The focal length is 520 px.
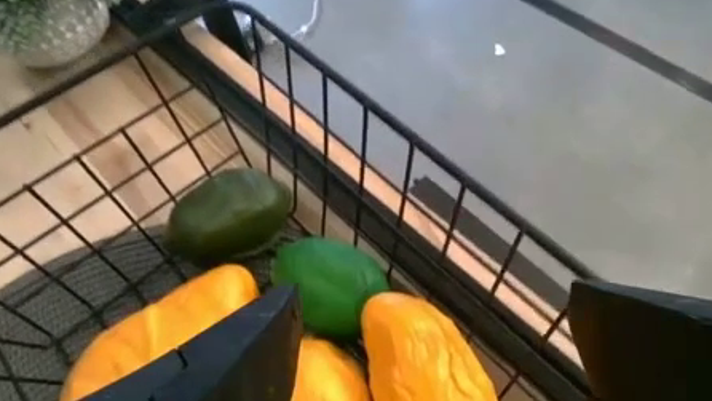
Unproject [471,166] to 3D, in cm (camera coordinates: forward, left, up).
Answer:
(143.8, -32.7, 9.3)

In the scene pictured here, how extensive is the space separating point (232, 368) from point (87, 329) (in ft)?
0.962

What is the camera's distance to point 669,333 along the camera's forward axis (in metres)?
0.072

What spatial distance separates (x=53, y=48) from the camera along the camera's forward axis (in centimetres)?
42.3

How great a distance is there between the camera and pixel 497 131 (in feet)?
4.920

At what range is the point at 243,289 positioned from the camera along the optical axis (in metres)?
0.279

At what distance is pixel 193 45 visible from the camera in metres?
0.437

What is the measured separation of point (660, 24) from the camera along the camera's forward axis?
1701 millimetres

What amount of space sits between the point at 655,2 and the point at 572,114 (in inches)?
25.68

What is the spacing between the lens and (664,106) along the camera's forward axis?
1.503 meters

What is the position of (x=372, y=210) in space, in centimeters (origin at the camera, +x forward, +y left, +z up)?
(32.6, -1.1, -0.6)

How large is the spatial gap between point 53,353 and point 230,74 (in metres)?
0.230

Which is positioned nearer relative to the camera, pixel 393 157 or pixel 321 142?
pixel 321 142

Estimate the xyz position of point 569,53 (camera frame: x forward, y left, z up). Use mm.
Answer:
(1652, -696, 478)

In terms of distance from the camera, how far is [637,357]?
0.257 ft

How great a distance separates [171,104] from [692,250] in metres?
1.302

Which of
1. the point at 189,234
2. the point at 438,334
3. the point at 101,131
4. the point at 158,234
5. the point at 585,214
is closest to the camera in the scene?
the point at 438,334

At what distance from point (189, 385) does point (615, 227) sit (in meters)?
1.412

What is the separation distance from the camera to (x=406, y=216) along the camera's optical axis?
1.073 feet

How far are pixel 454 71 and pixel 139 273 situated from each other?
1.463 m

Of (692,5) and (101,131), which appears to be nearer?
(101,131)

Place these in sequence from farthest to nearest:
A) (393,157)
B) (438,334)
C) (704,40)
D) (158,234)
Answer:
(704,40), (393,157), (158,234), (438,334)

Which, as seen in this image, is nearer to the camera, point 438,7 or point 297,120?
point 297,120
